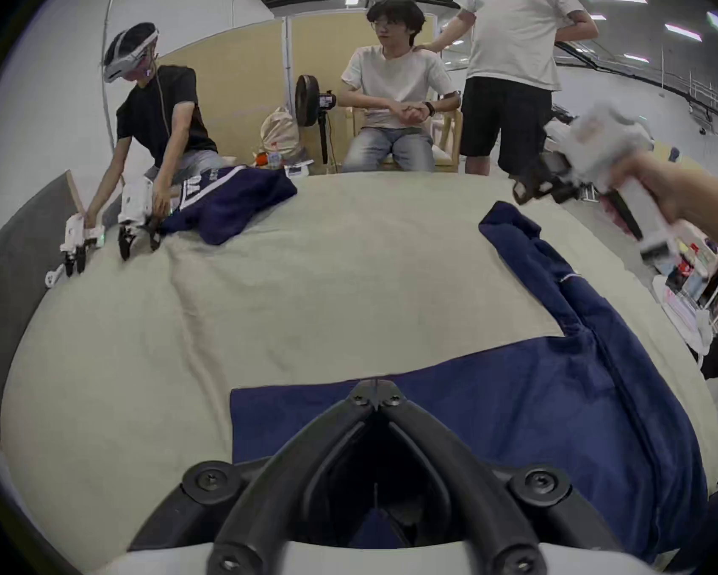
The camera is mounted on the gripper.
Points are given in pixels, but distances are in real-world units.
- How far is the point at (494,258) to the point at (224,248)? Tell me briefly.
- About 19.7 inches, straight-line.
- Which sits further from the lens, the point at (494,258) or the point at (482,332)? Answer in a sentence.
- The point at (494,258) is further away.
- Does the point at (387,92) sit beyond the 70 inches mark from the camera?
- No.
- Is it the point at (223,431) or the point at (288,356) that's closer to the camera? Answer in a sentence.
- The point at (223,431) is the nearer one.
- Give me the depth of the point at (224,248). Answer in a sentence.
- I'd estimate 16.7 inches.
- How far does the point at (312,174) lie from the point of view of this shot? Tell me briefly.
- Around 51.8 inches.
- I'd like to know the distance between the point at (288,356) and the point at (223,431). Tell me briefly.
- About 4.3 inches, straight-line.
